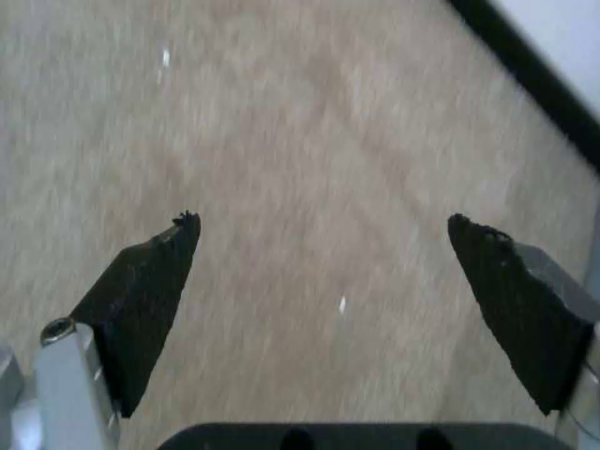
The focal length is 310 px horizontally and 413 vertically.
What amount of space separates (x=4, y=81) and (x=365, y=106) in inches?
15.52

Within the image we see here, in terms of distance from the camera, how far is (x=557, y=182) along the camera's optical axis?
51.9 cm

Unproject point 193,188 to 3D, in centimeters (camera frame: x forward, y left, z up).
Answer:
(30.6, 10.8, 2.8)

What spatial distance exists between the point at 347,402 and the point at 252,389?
0.09 meters

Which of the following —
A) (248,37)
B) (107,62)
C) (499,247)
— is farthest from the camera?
(248,37)

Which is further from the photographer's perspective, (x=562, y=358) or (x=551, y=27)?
(x=551, y=27)

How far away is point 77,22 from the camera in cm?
32.2

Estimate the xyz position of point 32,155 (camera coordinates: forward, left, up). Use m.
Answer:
(0.268, 0.238, 0.046)

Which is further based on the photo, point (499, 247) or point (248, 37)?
point (248, 37)

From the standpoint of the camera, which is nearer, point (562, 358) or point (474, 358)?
point (562, 358)

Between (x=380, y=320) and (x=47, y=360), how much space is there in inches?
12.04

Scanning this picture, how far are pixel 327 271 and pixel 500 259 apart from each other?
0.24 m

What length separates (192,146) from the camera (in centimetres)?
32.1

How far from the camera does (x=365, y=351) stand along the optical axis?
0.31 m

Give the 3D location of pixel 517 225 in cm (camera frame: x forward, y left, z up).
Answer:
(45.3, -32.6, 0.0)

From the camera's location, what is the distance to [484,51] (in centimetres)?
55.6

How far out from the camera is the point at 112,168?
0.29 m

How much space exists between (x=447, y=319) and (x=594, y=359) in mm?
313

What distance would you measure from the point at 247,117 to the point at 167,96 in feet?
0.29

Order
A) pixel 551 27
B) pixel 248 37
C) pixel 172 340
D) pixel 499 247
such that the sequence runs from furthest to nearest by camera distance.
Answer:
pixel 551 27 → pixel 248 37 → pixel 172 340 → pixel 499 247

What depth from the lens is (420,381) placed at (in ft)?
1.05

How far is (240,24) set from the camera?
15.66 inches

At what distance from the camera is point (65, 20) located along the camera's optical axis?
1.045 feet
